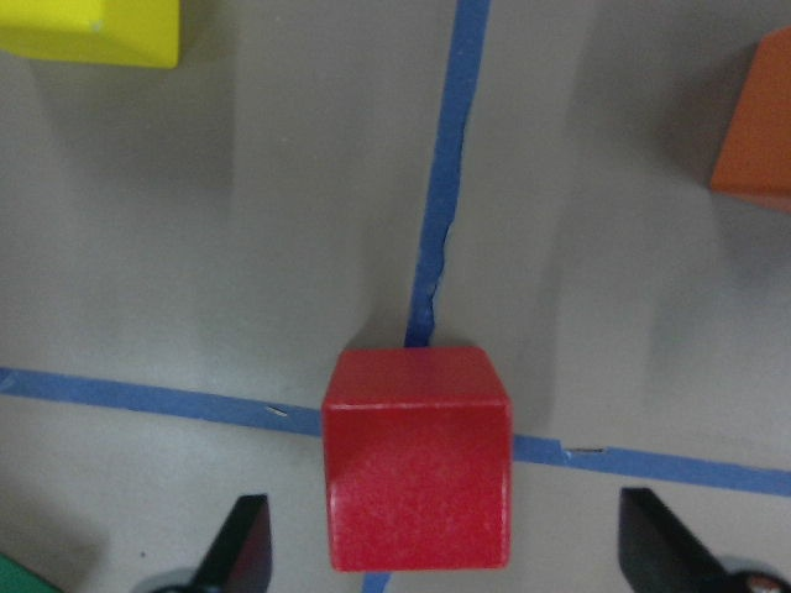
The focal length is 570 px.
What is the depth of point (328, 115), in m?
0.176
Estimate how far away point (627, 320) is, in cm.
19.0
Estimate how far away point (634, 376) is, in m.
0.194
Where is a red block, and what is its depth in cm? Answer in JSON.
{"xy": [418, 431], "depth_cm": 14.6}
